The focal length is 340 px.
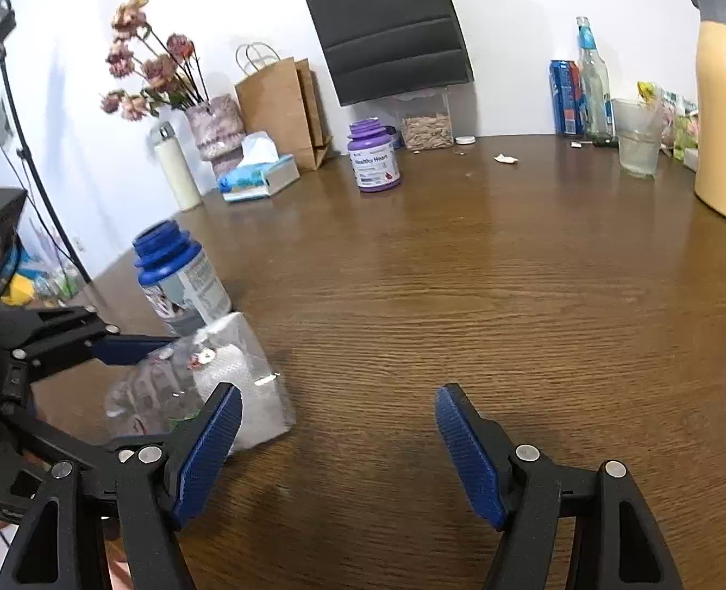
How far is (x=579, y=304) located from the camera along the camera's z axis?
194mm

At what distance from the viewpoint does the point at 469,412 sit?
0.09m

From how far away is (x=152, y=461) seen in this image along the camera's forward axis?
0.06m

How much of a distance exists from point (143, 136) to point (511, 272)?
44.66 inches

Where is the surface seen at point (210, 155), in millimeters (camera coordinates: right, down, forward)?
(-365, -343, 700)

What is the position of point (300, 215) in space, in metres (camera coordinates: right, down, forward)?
(-0.086, -0.111, 0.452)

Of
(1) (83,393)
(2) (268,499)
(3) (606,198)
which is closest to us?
(2) (268,499)

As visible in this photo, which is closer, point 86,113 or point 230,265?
point 230,265

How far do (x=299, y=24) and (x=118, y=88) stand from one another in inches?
27.19

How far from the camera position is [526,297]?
0.702ft

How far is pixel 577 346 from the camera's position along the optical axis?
0.553 ft

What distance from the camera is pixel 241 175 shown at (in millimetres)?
581

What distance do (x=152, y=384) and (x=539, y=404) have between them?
0.19 metres

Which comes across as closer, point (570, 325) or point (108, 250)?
point (570, 325)

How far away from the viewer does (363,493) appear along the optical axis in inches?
5.27

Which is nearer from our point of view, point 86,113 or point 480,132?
point 480,132

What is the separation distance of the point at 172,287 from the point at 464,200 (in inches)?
12.52

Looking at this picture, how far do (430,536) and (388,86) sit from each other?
627 millimetres

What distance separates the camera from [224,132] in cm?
67.8

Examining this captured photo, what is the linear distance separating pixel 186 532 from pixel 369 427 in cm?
11.7

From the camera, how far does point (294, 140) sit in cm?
65.6

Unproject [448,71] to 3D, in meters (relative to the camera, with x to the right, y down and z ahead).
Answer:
(0.152, -0.379, 0.466)

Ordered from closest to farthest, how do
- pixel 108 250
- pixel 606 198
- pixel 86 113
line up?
1. pixel 606 198
2. pixel 86 113
3. pixel 108 250
